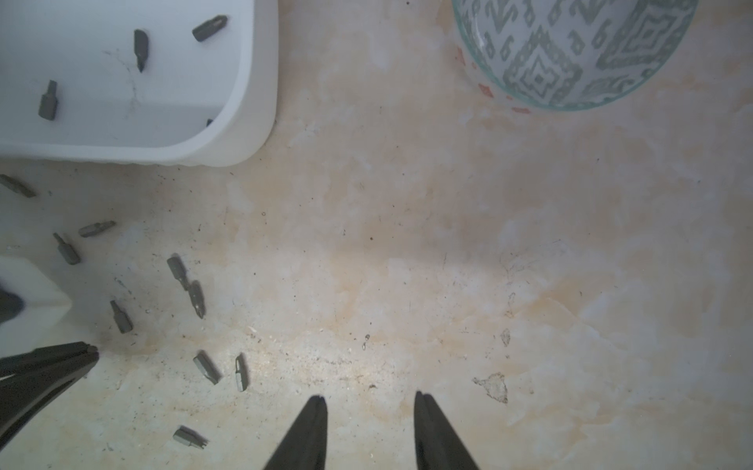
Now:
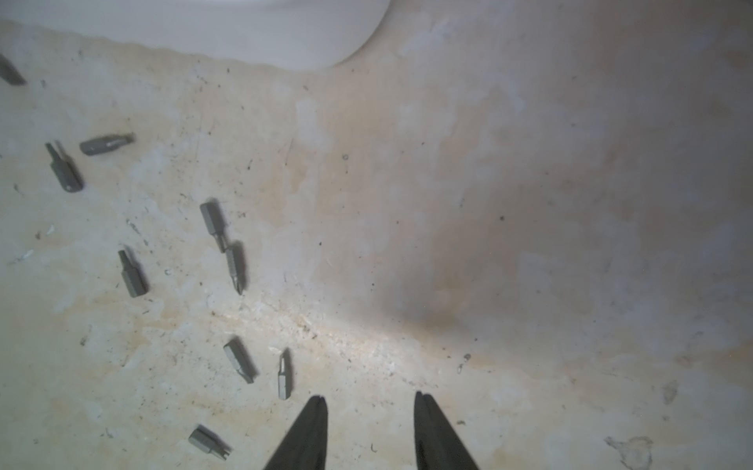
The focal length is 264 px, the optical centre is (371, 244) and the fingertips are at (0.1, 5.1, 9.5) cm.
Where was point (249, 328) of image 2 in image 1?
[211, 342]
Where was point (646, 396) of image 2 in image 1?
[491, 343]
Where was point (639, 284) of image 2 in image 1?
[467, 268]
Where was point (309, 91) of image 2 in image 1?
[234, 175]
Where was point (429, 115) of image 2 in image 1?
[313, 180]
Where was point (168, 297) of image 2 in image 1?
[149, 329]
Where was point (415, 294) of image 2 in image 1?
[324, 298]
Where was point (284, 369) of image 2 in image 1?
[239, 368]
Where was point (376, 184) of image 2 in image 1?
[286, 228]
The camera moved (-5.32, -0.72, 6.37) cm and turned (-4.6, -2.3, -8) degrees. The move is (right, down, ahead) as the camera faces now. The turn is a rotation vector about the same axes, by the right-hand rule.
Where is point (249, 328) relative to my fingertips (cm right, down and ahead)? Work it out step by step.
Same point in image 1: (211, 342)
Lens distortion: small, but non-square pixels can throw off triangulation
Estimated depth ≈ 14.6 cm
Right of the camera ≈ -6.8 cm
Down from the camera ≈ 4.3 cm
Offset = (right, down, depth) − fingertips = (-6.8, 4.3, 14.6) − (0.1, 5.1, 9.5) = (-6.9, -0.8, 5.1) cm
Is that point where the fingertips would close? no
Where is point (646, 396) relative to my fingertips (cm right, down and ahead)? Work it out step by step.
Same point in image 1: (491, 343)
Lens distortion: small
With the camera's turn undone = (491, 343) rotated by (4.6, 2.3, 8) degrees = (487, 337)
Disparity in x = 487 − 646 = -159 px
Pixels from centre = 487 − 371 = 116 px
Depth = (focal length × move right − pixels from centre × move ahead) / disparity = (264 × (-5.32) − 116 × 6.37) / (-159) = (-1404.48 − 738.92) / (-159) = -2143.4 / (-159) = 13.5 cm
Right of the camera ≈ 14.1 cm
Down from the camera ≈ 7.2 cm
Offset = (right, down, depth) − fingertips = (14.1, 7.2, 13.5) − (0.1, 5.1, 9.5) = (14.0, 2.1, 4.0) cm
Is that point where the fingertips would close? no
